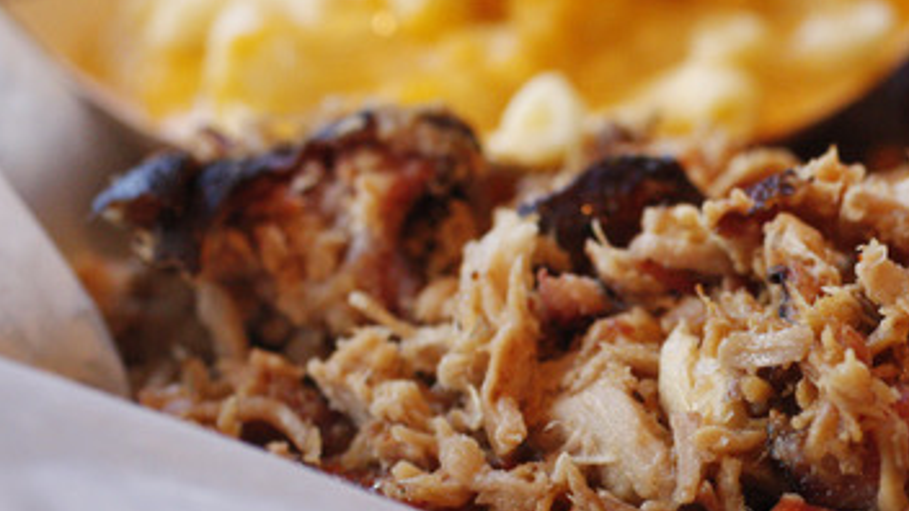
**How long is the charred pork bit located at (316, 220), measured along its longest visible side, in centimeters?**
3.8

**What's the camera depth reading for the charred pork bit located at (316, 220), in centimeters?**
20.7

